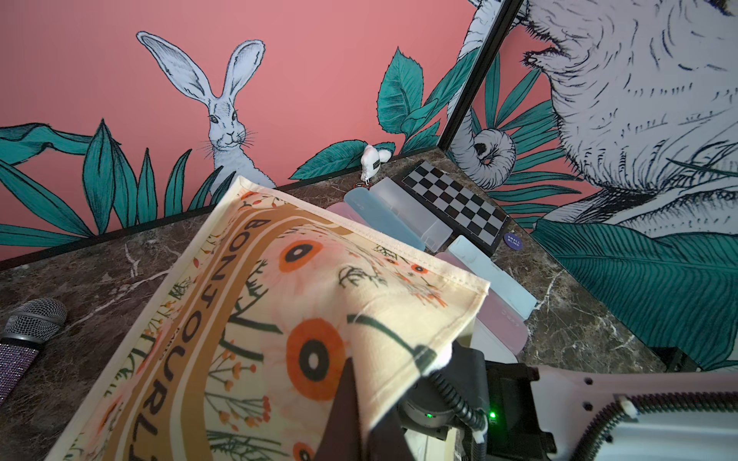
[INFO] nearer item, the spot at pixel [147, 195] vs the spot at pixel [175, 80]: the spot at pixel [175, 80]
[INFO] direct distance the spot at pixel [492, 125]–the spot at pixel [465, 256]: 42 cm
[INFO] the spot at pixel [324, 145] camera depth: 64 cm
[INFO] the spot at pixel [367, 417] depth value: 7 cm
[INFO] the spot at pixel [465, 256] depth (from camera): 57 cm
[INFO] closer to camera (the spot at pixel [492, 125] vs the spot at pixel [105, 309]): the spot at pixel [105, 309]
